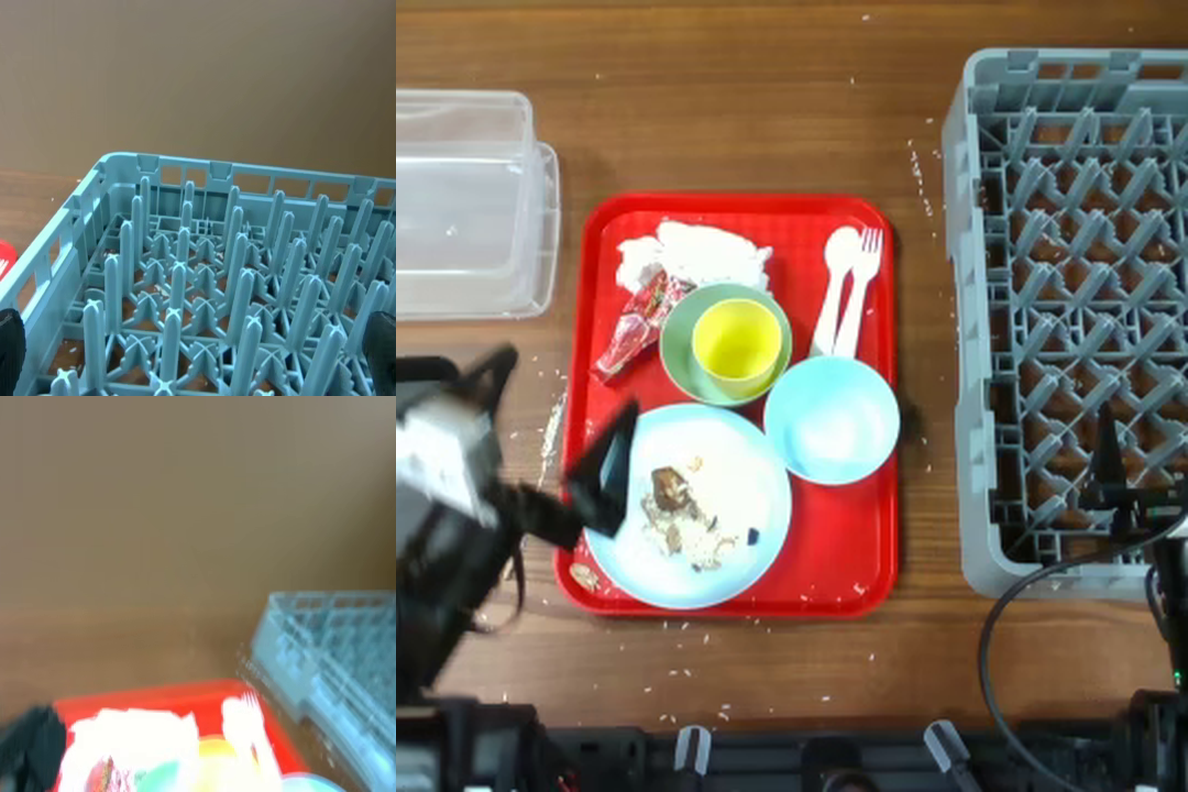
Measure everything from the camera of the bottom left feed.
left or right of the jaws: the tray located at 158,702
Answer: Left
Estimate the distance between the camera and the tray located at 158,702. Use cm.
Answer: About 47.3 centimeters
